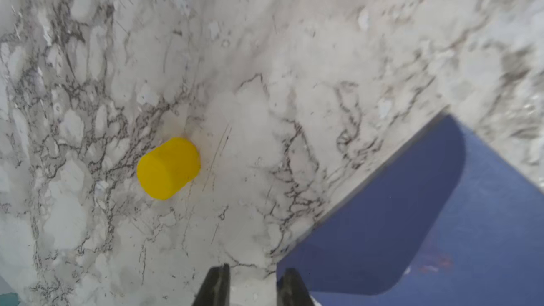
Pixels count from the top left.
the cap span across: 2.5 centimetres
